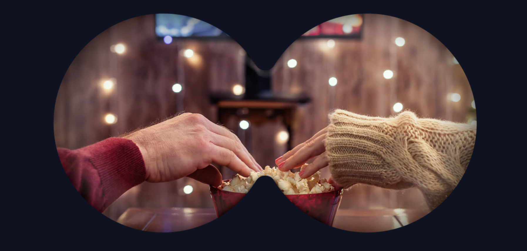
The real-world width of the burgundy sweater sleeve at pixel (x=104, y=170) is close to 11.0 cm.
The real-world width of the cream knit sweater sleeve at pixel (x=399, y=152) is close to 10.9 cm.
The true length of the red popcorn bucket, not its pixel size, is 18.7 cm.
